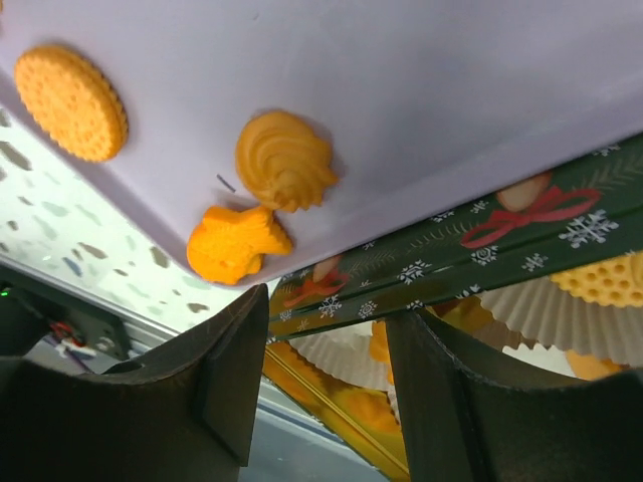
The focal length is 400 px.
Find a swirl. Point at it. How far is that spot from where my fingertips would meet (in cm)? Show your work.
Where the fingertips would meet: pixel (325, 294), depth: about 14.9 cm
Swirl: pixel (282, 158), depth: about 14.1 cm
Ahead = object depth - fingertip depth = 14.1 - 14.9 = -0.8 cm
Right of the fingertips: about -1.5 cm
Down from the fingertips: about -5.0 cm
Total distance = sqrt(ahead^2 + right^2 + down^2) = sqrt((-0.8)^2 + (-1.5)^2 + (-5.0)^2) = 5.3 cm
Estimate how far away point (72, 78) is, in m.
0.154
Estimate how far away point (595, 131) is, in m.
0.112
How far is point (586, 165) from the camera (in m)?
0.108
